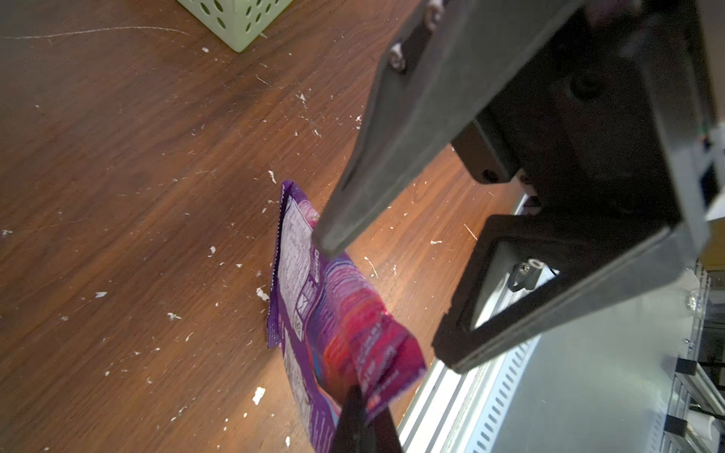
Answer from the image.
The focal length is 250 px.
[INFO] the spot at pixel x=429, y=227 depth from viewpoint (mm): 319
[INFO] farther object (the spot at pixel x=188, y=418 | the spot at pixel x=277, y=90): spot at pixel x=277, y=90
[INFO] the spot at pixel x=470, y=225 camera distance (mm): 346
